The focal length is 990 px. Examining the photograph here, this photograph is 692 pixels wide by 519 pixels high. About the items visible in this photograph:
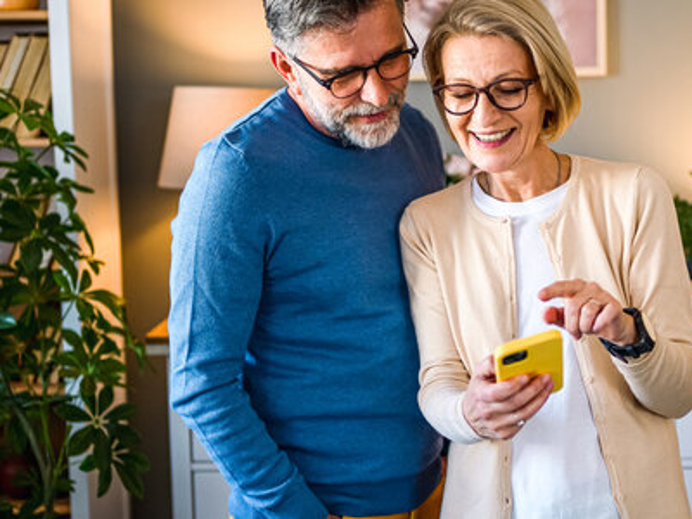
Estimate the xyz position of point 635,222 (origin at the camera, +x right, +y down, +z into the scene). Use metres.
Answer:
(0.39, -0.05, 1.29)

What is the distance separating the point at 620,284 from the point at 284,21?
57 centimetres

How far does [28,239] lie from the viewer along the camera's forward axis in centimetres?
259

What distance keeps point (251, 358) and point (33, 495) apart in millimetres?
1318

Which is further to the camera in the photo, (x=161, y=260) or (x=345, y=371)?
(x=161, y=260)

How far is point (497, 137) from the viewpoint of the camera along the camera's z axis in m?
1.29

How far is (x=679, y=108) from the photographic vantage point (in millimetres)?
2900

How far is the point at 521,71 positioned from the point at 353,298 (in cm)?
39

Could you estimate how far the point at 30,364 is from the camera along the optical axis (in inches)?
98.6

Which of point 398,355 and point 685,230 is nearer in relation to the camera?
point 398,355

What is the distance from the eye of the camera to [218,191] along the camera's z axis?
1324 mm

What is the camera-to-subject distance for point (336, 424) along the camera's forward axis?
1.44 metres

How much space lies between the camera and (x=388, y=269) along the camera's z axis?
143cm

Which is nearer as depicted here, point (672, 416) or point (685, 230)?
point (672, 416)

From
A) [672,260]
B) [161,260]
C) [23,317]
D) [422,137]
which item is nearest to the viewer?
[672,260]

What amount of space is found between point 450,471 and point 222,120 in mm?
1582

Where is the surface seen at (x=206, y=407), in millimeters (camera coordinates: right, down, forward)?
(-186, 200, 1361)

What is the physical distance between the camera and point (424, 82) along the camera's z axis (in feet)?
9.80

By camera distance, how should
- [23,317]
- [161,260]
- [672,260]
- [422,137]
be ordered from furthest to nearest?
[161,260] → [23,317] → [422,137] → [672,260]

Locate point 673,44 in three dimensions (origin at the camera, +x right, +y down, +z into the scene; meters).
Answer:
(0.98, -0.65, 2.87)

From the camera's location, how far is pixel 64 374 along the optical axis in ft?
7.79

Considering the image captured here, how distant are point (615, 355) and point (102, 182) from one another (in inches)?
80.5

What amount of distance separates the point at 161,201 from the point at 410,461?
72.3 inches
